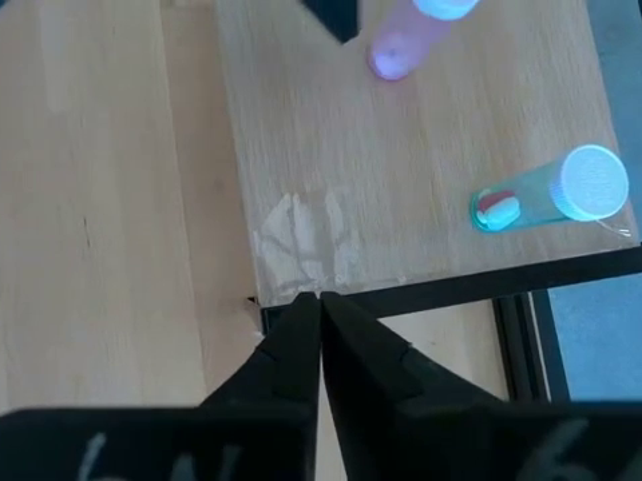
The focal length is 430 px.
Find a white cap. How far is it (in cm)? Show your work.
Location: (590, 186)
Edges: (575, 219), (609, 151)
Size in pixels = sqrt((609 - 575)**2 + (219 - 151)**2) = 76 px
Real size ~ 2.8 cm
Depth = focal length * real size / size in pixels = 430 * 2.8 / 76 = 15.8 cm
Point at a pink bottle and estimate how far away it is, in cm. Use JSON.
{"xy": [396, 44], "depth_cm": 19.1}
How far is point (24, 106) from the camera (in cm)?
33.6
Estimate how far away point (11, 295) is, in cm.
32.1
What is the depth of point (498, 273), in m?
0.177
